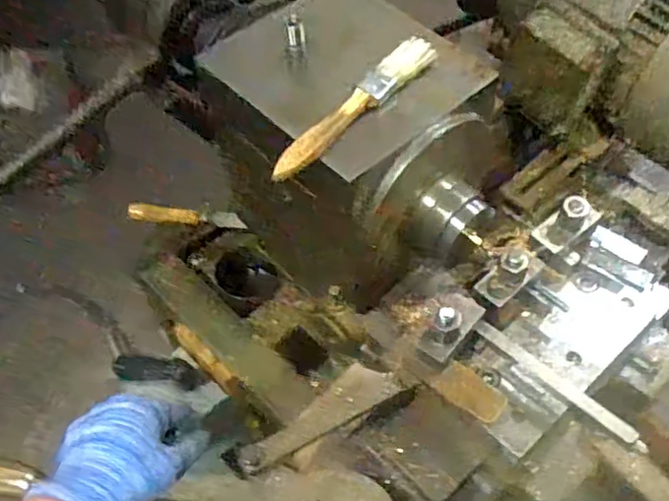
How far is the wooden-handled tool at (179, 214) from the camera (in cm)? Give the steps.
Edges: (126, 210), (244, 223)
True span across the line of sight: about 14.3 cm
Span in pixels = sqrt((244 - 126)^2 + (223 - 210)^2) = 119 px
Focal length: about 630 px
Depth = focal length * true span / span in pixels = 630 * 14.3 / 119 = 75.7 cm
